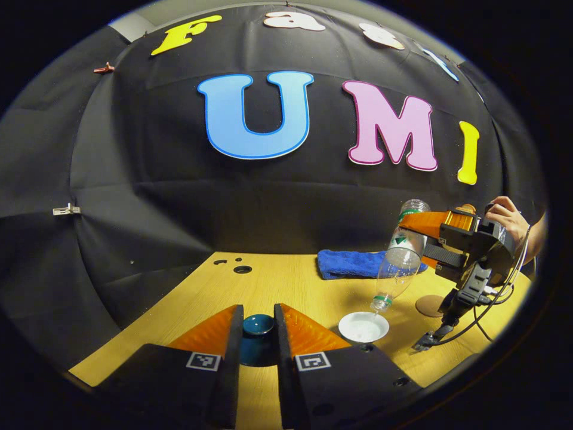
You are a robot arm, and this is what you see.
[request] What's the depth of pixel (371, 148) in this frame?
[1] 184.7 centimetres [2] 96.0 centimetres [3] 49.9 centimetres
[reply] 3
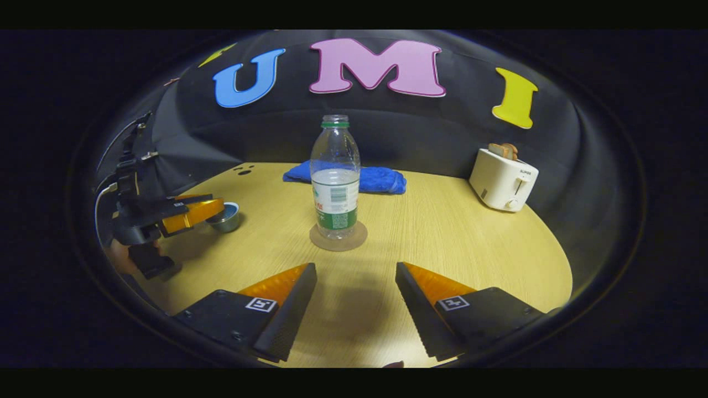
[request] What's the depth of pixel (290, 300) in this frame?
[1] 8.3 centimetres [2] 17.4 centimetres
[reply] 1
